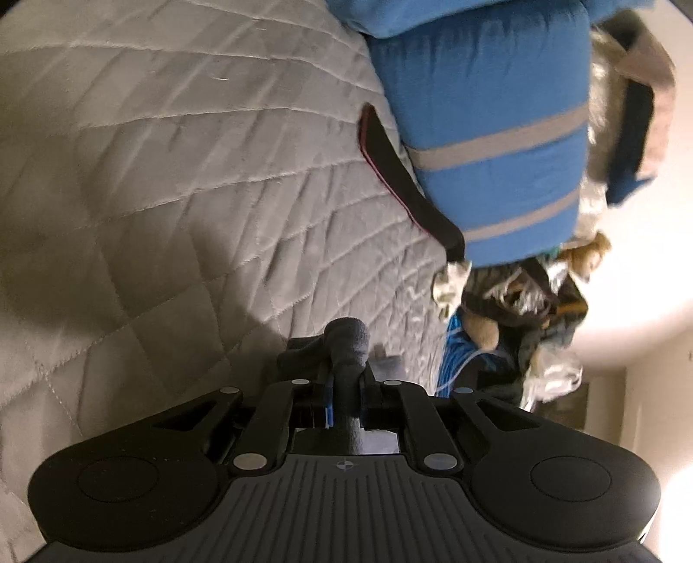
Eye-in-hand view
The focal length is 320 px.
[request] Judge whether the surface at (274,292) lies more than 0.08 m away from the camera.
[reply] yes
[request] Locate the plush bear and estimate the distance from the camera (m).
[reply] (591,255), 0.870 m
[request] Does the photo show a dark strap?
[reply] yes
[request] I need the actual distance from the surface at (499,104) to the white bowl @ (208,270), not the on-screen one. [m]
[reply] not in the image
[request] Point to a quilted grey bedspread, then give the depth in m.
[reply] (173,173), 0.128 m
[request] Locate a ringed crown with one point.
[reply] not found
